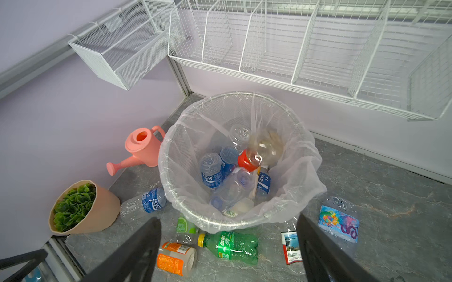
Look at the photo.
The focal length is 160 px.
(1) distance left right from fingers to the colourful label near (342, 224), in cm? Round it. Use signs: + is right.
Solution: 29
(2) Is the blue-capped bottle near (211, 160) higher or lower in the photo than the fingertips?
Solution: Higher
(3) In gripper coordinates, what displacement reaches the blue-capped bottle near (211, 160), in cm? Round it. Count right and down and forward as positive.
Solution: [-5, 15, 29]
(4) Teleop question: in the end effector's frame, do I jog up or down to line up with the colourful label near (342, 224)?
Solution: down
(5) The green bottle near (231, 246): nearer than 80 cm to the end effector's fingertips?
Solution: Yes
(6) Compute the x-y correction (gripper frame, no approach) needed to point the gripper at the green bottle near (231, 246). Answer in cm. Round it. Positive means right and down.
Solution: [1, 32]
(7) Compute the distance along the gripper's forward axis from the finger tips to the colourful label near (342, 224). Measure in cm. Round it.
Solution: 20
